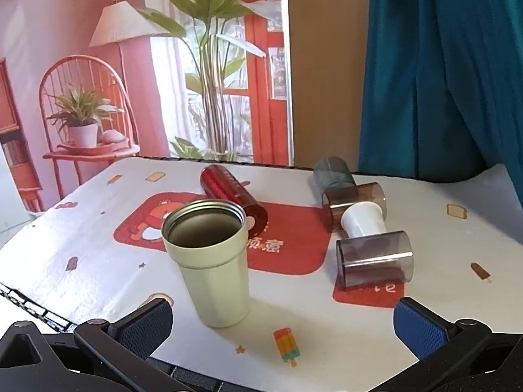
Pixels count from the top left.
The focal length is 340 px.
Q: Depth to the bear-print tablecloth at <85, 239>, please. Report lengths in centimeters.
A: 53.7 cm, roughly.
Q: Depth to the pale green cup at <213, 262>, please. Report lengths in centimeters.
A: 31.8 cm, roughly.
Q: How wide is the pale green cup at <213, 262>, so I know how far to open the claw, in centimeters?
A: About 7.5 cm.
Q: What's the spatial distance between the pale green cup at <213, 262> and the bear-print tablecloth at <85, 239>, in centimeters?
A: 36.7 cm or so.
